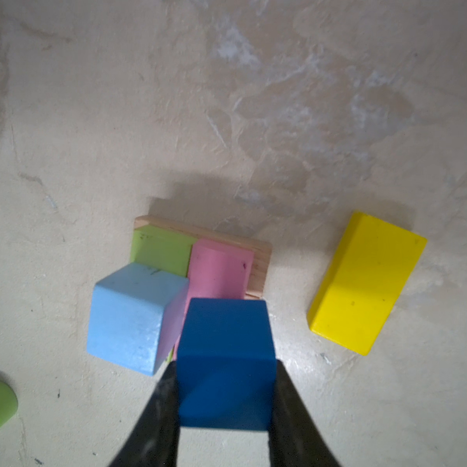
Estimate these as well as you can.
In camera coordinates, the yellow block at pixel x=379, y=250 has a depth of five inches.
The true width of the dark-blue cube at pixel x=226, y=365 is one inch.
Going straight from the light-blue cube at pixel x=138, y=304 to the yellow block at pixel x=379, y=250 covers four inches.
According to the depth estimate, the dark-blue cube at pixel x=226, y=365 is three inches from the camera.
